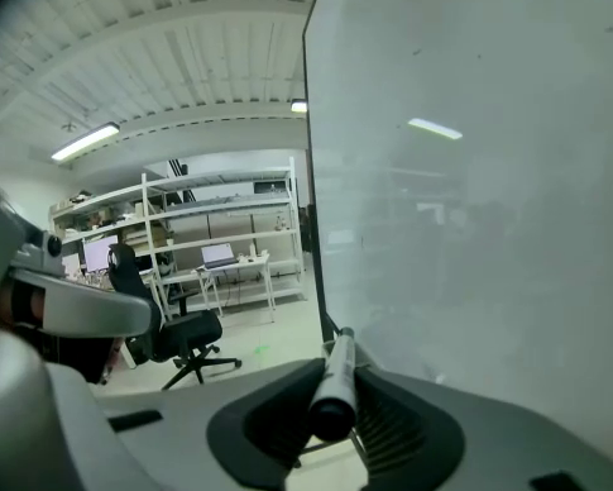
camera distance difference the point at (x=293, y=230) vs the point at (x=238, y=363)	116 cm
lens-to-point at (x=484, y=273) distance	9 cm
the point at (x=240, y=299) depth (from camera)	271 cm
